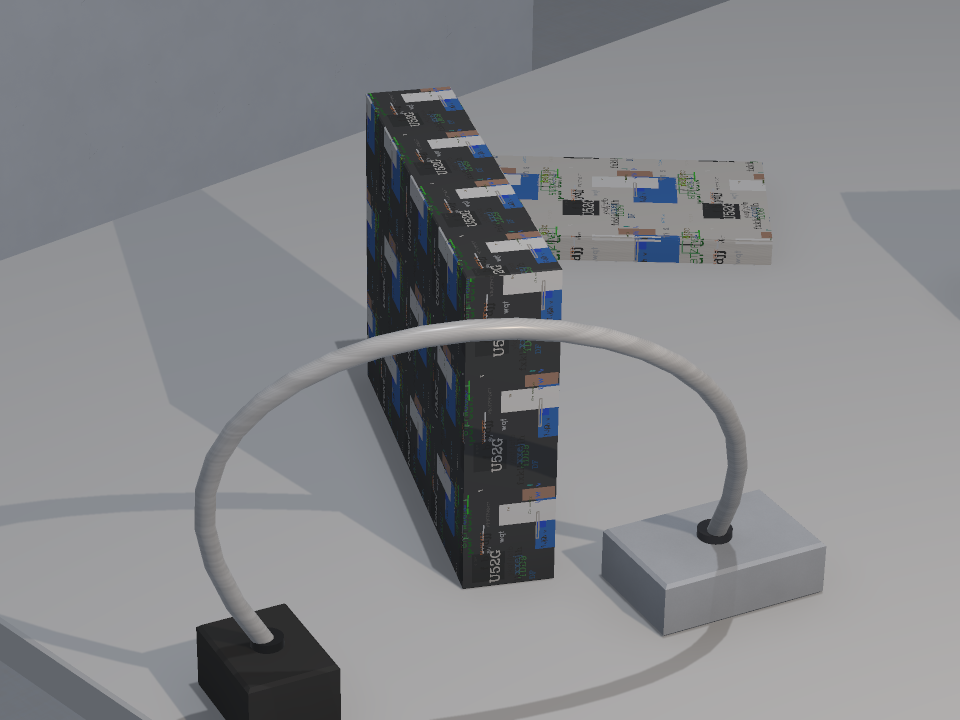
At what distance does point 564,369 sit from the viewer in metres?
1.87

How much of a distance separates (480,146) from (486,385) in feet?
0.61

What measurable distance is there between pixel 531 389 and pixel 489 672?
156mm

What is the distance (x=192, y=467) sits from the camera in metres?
1.75

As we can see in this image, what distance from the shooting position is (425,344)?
4.550 ft

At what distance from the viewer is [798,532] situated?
1631 mm

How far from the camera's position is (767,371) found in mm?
1874

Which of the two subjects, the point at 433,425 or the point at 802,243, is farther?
the point at 802,243

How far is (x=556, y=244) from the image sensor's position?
2012mm

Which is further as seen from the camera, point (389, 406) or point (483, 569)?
point (389, 406)

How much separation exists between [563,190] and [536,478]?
50.1cm

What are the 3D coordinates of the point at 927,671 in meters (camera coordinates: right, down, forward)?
(0.242, 0.169, 1.568)

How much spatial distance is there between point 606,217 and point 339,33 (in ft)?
4.49

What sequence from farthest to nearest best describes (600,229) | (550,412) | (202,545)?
(600,229) > (550,412) > (202,545)

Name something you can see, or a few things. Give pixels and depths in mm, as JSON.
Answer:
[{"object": "book", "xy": [645, 208], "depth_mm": 2051}]

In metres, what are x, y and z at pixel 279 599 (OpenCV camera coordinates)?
(-0.112, 0.134, 1.624)

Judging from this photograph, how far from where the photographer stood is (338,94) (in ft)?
11.11

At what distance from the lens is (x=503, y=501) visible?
1.61 m
